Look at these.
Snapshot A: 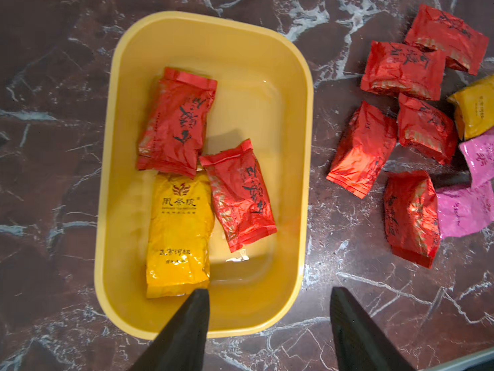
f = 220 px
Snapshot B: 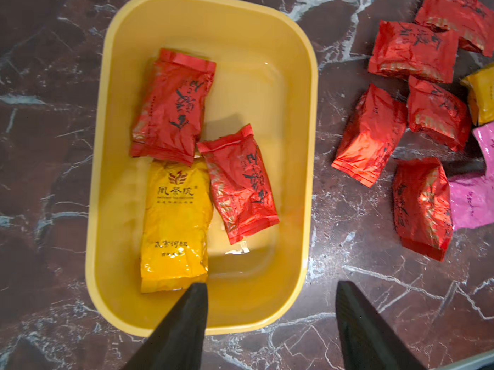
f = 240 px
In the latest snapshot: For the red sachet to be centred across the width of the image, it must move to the right.
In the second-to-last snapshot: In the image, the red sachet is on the left.
